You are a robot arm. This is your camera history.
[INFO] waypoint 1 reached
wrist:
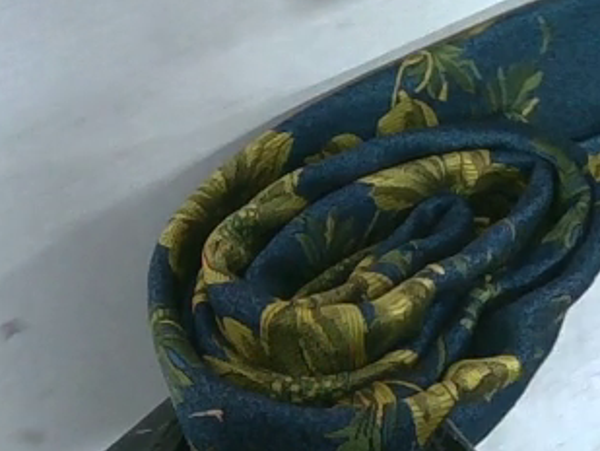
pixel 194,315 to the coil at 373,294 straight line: 2.6 cm
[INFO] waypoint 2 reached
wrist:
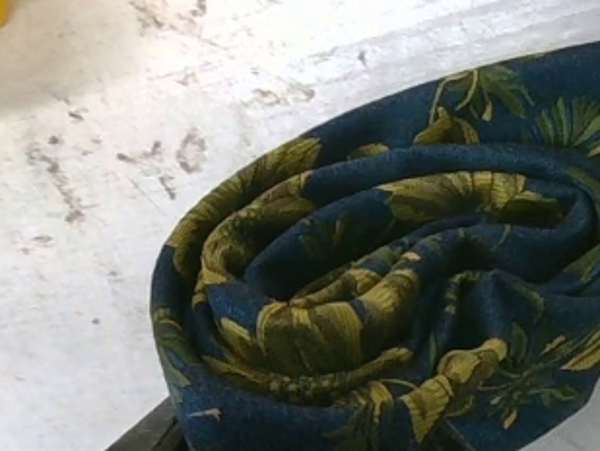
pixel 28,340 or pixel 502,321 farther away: pixel 28,340
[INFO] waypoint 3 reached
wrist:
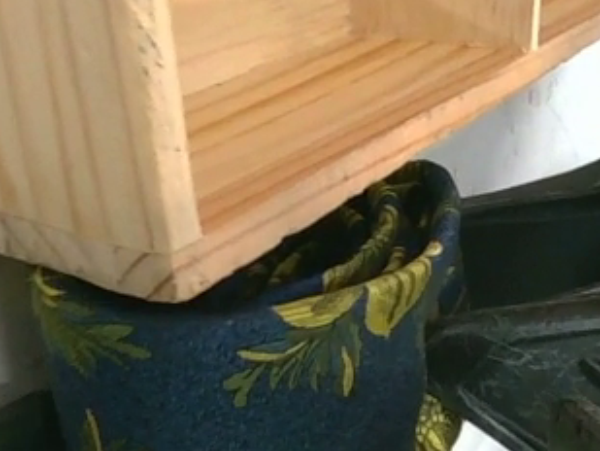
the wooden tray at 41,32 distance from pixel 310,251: 5.6 cm
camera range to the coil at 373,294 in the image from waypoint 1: 12.1 cm
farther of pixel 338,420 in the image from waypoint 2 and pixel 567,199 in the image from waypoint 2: pixel 567,199 in the image from waypoint 2
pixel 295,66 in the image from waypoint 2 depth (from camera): 18.6 cm
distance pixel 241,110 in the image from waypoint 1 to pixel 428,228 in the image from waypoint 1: 4.5 cm
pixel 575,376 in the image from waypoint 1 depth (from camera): 21.8 cm
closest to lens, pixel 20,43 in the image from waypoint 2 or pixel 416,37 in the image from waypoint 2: pixel 416,37 in the image from waypoint 2
